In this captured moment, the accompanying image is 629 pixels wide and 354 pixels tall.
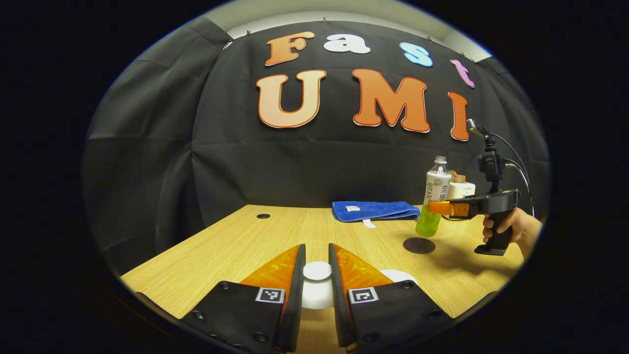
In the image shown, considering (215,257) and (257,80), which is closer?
(215,257)

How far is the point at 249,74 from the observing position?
1.835ft

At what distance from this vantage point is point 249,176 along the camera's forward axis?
675mm

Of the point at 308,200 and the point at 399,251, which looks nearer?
the point at 399,251

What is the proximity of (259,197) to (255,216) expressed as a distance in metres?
0.138

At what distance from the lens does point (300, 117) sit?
61.7cm

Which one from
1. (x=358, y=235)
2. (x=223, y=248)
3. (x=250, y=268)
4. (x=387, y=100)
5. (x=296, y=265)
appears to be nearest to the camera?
(x=296, y=265)

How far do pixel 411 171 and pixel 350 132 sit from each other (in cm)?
33.6

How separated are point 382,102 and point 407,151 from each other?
0.869 feet

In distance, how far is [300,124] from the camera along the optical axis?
625mm

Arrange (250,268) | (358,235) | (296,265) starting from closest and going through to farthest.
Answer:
(296,265) < (250,268) < (358,235)

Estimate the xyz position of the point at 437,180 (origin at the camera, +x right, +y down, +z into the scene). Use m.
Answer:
(0.278, 0.001, 0.280)

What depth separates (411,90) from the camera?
0.503 m

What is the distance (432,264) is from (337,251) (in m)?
0.319

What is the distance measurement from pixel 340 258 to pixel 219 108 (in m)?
0.799

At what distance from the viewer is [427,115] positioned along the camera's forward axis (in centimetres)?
52.2

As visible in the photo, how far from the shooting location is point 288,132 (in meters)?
0.634

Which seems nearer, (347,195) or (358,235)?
(358,235)

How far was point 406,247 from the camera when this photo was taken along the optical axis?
34.2 centimetres

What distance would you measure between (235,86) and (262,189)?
599 mm

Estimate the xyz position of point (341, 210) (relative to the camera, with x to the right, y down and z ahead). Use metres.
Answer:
(0.108, 0.144, 0.632)

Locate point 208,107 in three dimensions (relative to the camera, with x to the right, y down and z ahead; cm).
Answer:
(-51.0, -39.4, 54.9)

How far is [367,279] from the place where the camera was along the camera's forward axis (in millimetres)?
80
